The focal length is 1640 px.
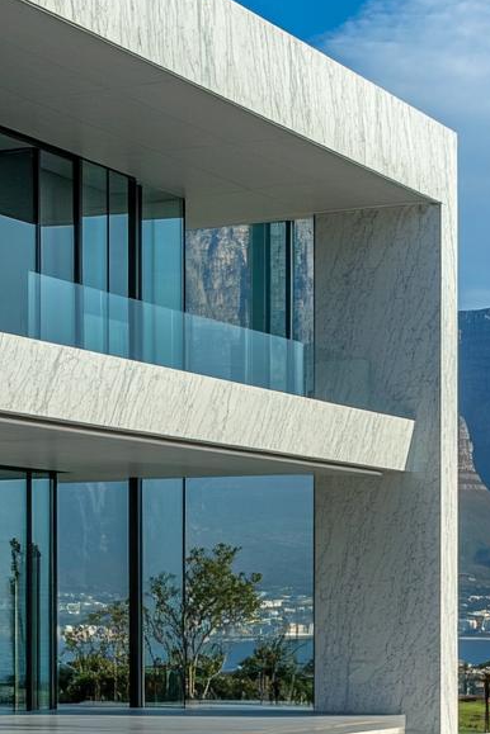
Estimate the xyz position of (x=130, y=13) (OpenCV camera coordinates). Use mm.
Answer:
(-1157, -3587, 17067)

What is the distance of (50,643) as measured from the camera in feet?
79.1

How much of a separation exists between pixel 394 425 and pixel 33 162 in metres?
6.01

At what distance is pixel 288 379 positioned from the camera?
21.0 metres

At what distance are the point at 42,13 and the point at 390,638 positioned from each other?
10884 mm

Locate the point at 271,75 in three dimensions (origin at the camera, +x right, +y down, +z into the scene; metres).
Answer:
(0.32, -3.43, 19.63)

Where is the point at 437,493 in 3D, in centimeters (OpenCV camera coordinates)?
(270, 178, 2291)

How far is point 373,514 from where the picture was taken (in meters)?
23.5

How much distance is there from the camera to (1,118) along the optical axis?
20000 millimetres

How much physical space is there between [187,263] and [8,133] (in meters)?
4.92

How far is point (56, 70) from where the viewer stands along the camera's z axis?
17874 mm

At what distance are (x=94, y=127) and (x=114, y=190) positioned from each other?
283 cm

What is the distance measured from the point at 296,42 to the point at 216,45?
1.96 m

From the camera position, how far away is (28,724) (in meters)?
21.1

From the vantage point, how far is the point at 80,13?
53.6 feet

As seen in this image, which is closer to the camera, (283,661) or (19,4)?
(19,4)

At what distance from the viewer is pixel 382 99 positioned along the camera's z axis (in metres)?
22.3

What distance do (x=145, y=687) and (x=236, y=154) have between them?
29.7 ft

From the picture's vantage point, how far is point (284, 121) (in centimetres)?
1984

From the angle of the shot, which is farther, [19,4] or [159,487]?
[159,487]
